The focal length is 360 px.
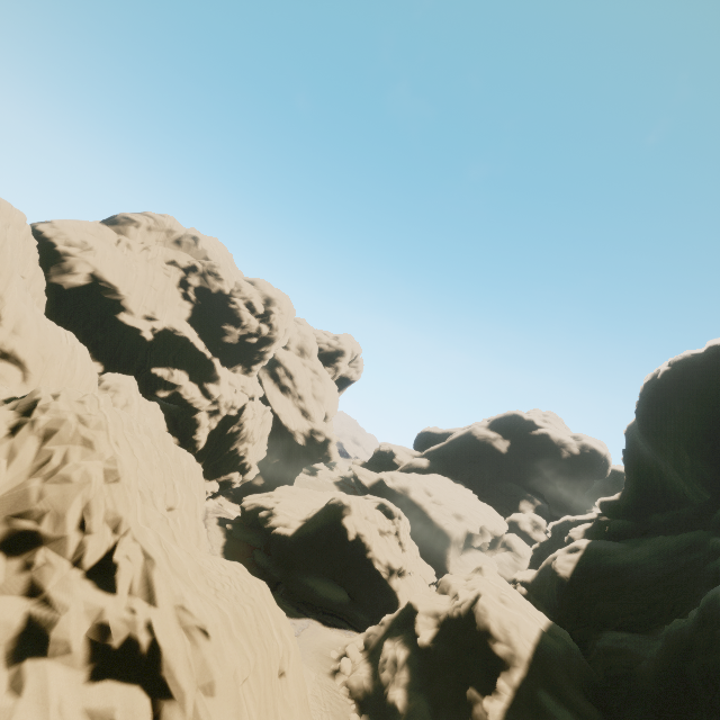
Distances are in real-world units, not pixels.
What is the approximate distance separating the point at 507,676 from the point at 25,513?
30069 mm

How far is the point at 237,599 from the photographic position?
1473 cm

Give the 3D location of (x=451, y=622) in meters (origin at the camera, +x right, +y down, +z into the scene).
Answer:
(7.65, 21.91, 30.03)

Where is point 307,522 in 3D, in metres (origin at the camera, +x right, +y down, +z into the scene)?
(-6.63, 20.59, 45.59)

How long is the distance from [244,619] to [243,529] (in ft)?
129

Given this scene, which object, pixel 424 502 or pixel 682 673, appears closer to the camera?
pixel 682 673

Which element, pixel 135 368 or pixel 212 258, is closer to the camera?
pixel 135 368

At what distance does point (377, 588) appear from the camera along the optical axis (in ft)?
139

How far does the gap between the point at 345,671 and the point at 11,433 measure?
99.2 ft

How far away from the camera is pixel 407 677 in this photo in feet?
89.7

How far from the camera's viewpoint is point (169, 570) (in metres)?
13.2

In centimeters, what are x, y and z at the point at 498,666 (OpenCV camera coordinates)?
(994, 2193, 2575)

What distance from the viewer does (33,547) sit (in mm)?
12188

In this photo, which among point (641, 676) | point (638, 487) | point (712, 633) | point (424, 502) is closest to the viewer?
point (712, 633)

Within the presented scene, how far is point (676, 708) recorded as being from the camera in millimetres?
21156

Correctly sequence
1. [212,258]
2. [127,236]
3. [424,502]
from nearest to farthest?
1. [127,236]
2. [212,258]
3. [424,502]

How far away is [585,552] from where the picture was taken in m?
39.7

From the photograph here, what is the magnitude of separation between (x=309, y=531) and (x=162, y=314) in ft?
123

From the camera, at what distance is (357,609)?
4091cm

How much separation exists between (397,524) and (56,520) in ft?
139

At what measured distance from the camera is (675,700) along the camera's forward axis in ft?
70.4

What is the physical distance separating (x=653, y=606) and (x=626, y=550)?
9.02 meters

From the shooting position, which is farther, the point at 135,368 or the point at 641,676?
the point at 135,368
